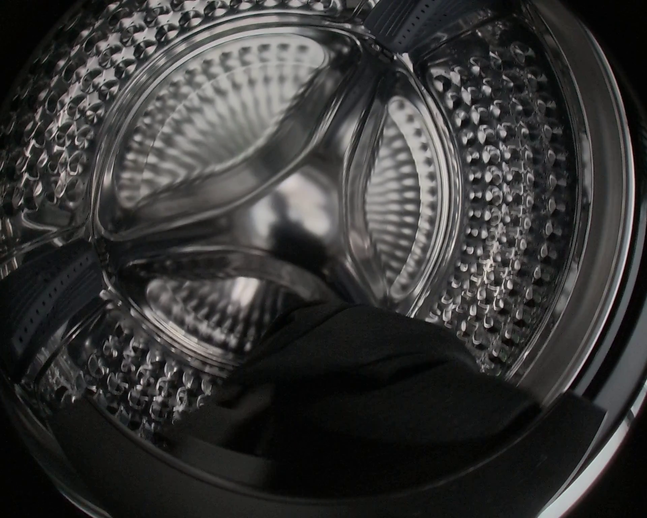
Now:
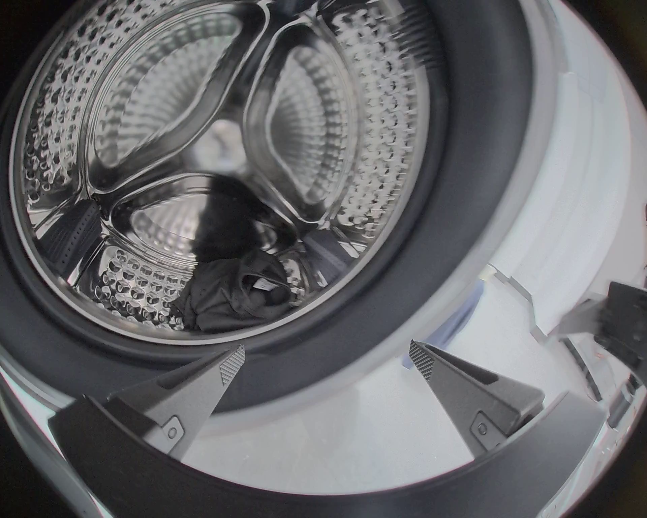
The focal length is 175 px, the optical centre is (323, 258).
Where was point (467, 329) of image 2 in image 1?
out of view
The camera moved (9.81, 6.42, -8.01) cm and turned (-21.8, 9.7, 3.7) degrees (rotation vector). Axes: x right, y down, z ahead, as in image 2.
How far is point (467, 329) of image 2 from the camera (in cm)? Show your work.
Same point in image 1: out of view, so can't triangulate
Depth by eye ≈ 37.0 cm
